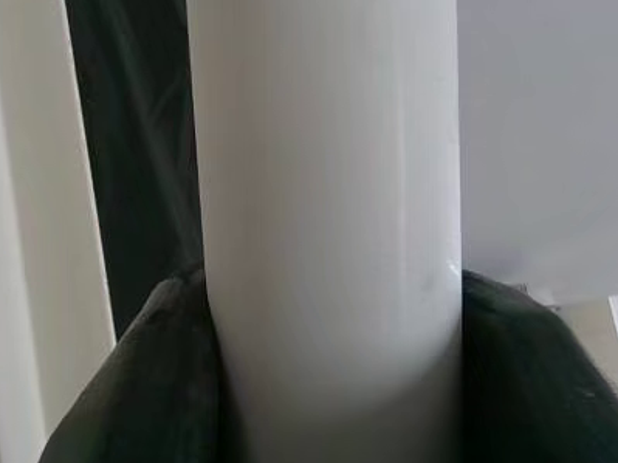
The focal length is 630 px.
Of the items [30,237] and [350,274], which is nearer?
[350,274]

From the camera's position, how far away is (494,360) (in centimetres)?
6.8

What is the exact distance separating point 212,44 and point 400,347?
40 mm

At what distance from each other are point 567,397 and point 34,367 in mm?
151

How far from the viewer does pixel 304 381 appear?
0.227 feet

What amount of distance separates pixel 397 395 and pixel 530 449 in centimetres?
1.5

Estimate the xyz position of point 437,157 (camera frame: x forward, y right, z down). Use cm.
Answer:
(7.2, 1.4, -0.8)

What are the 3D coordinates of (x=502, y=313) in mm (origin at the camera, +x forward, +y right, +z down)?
(72, 22, 9)

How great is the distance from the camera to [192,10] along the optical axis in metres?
0.07

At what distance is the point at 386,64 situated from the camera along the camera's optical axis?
6.8 cm

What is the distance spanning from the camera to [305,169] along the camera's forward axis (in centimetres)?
6.7

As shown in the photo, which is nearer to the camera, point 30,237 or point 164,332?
point 164,332

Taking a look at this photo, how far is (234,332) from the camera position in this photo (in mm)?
72

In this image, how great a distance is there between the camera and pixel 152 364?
0.07 metres

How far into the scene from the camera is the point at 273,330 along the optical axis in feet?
0.23

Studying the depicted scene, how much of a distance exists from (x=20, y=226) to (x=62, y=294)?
2.3 centimetres

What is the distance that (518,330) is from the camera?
0.225 feet

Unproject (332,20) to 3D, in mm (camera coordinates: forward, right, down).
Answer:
(66, 2, -22)

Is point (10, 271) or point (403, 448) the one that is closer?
point (403, 448)

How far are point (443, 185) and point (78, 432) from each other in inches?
1.85
